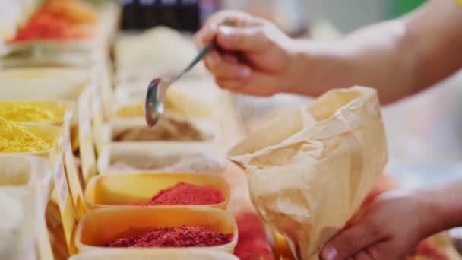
Which is largest, the pile of spice @ (175, 238) or the plastic packaging @ (146, 187)?
a) the pile of spice b) the plastic packaging
b)
Which has more distance from the camera: the metal spoon @ (166, 82) or the yellow plastic container @ (147, 221)?
a) the metal spoon b) the yellow plastic container
a)
Let me know the length of the white container @ (160, 158).
a) 16.1 centimetres b) 6.6 centimetres c) 10.3 centimetres
a)
the pile of spice @ (175, 238) vs the plastic packaging @ (146, 187), which is further away
a) the pile of spice b) the plastic packaging
b)
The length of the yellow plastic container @ (147, 221) is what?
a) 22.3 centimetres b) 15.8 centimetres
b)
What's the range from the camera to the white container @ (160, 158)?
a) 55.2 centimetres b) 16.2 centimetres c) 101.9 centimetres d) 30.0 centimetres
c)
